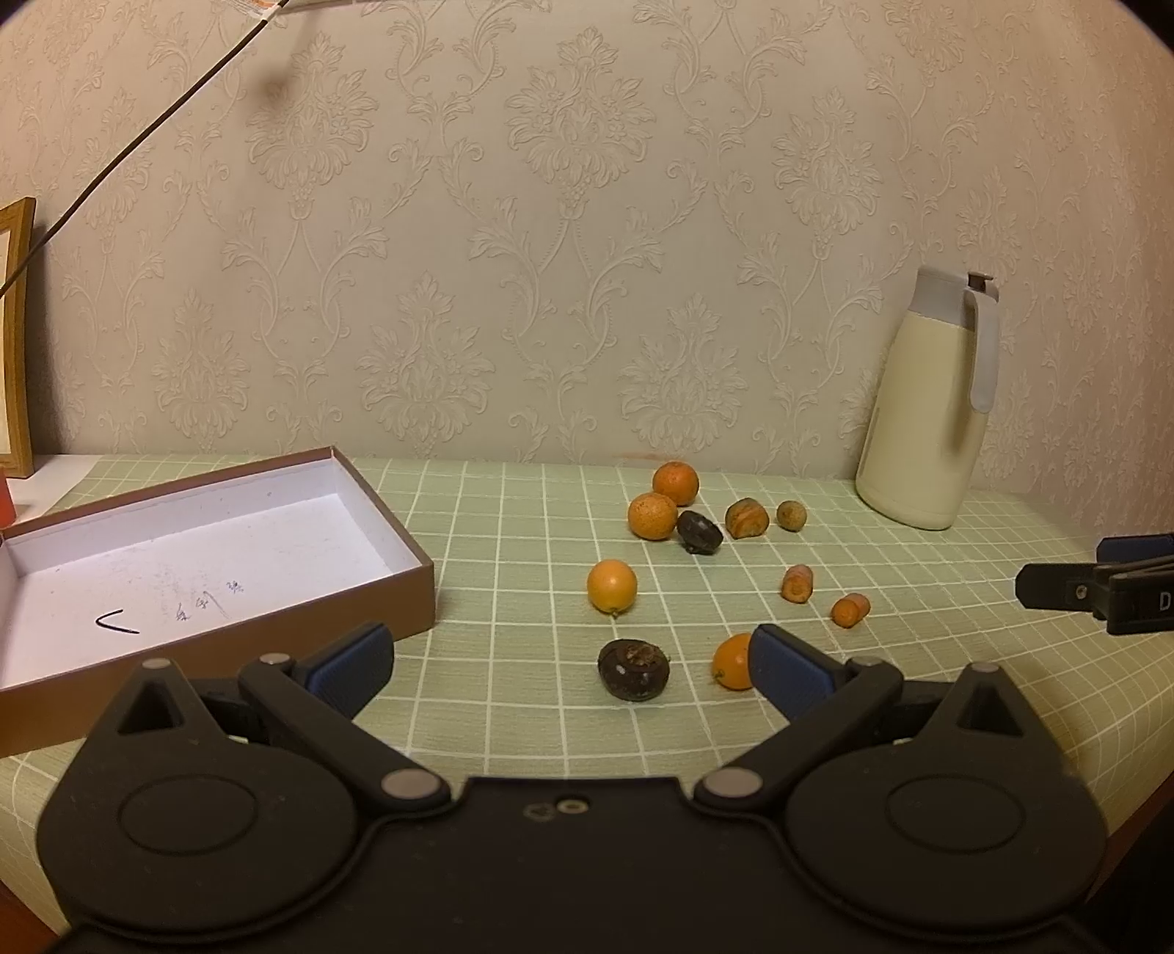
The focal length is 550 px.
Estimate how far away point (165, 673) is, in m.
0.07
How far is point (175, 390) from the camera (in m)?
0.49
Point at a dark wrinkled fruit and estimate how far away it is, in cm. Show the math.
Position in the image: (633, 667)
Edge pixels: (599, 670), (669, 670)
Size in pixels = 669 − 599 = 70 px
Actual size ≈ 3.8 cm
Depth = focal length × actual size ÷ size in pixels = 550 × 3.8 ÷ 70 = 29.9 cm
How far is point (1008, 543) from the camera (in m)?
0.49
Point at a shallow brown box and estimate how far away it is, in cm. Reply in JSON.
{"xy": [213, 571], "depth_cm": 33.2}
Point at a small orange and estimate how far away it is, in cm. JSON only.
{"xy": [731, 660], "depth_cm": 28.7}
